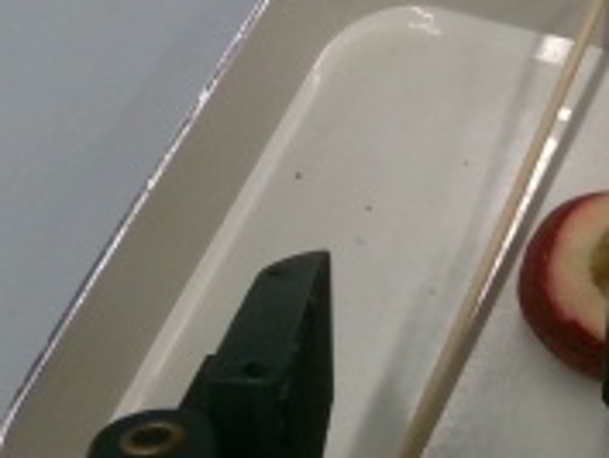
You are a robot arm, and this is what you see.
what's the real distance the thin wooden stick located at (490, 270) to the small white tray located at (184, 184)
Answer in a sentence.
The distance is about 6.1 centimetres.
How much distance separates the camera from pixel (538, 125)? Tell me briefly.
About 13.4 centimetres.
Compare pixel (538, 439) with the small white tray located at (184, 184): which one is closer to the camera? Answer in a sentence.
Pixel (538, 439) is nearer the lens.
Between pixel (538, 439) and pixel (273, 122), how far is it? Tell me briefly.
About 8.4 centimetres apart.
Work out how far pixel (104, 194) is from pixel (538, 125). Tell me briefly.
roughly 9.3 centimetres
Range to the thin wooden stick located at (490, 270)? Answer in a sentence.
It's about 13.7 centimetres away.
